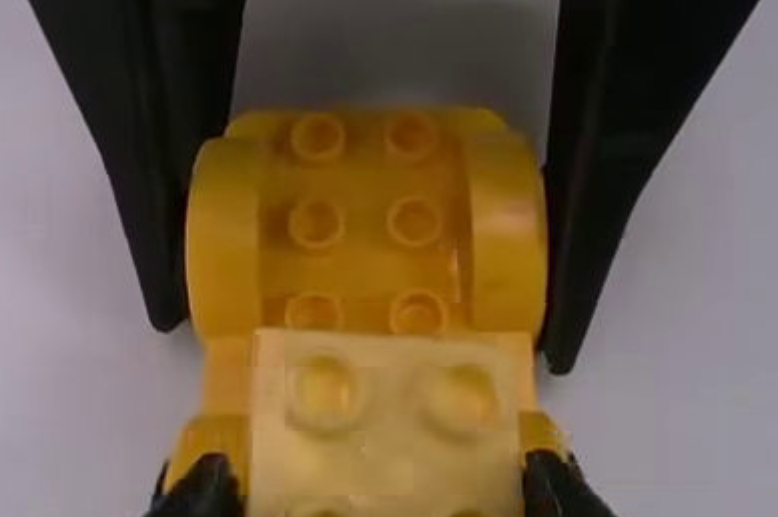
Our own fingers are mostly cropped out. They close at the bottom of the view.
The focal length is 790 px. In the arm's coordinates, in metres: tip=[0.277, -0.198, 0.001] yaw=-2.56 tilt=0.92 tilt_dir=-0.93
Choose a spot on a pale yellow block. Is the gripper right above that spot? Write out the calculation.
Pale yellow block: pixel (390, 499)
Spot straight below the gripper: (370, 497)
Offset right in the picture ≈ 0.003 m
Offset up in the picture ≈ -0.001 m
Picture right, in the arm's axes = (cos(yaw), sin(yaw)) = (cos(-2.56), sin(-2.56)) = (-0.836, -0.549)
Picture up, in the arm's axes = (-sin(yaw), cos(yaw)) = (0.549, -0.836)
Move = offset right · picture right + offset up · picture up = 0.003 · (-0.836, -0.549) + (-0.001) · (0.549, -0.836) = (-0.003, -0.001) m
Goal = tip + move = (0.277, -0.198) + (-0.003, -0.001) = (0.274, -0.199) m
Distance to move = √((-0.003)² + (-0.001)²) = 0.003 m
Lined up (within 0.02 m)? 0.003 < 0.02, so yes
